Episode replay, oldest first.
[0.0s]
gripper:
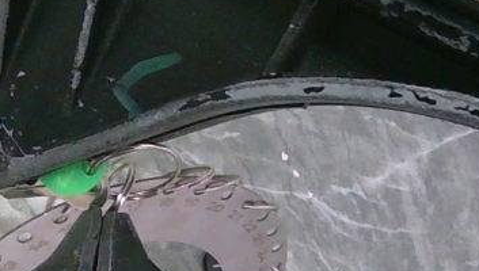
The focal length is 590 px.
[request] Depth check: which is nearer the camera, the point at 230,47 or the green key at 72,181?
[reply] the point at 230,47
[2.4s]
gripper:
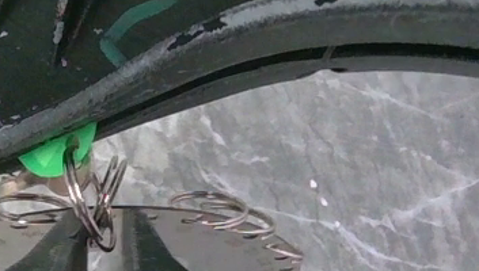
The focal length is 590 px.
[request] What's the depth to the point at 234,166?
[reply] 11.8 inches
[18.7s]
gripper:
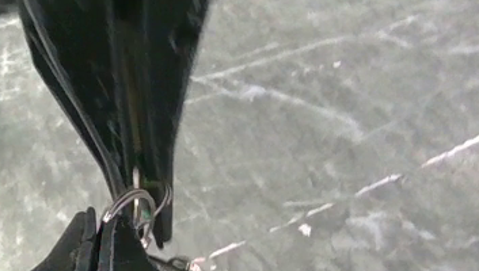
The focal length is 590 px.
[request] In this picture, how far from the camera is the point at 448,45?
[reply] 16.2 inches
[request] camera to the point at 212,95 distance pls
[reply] 17.9 inches
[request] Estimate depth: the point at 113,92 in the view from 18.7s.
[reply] 6.1 inches
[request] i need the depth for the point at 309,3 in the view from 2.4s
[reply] 3.0 inches
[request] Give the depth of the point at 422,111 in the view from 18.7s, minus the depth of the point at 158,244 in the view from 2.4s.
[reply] 10.7 inches
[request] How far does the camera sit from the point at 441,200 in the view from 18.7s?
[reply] 13.8 inches
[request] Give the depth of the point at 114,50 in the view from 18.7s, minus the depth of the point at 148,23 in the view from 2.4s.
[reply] 1.8 inches
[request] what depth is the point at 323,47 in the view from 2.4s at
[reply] 3.9 inches
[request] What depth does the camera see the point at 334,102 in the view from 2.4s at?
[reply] 13.1 inches
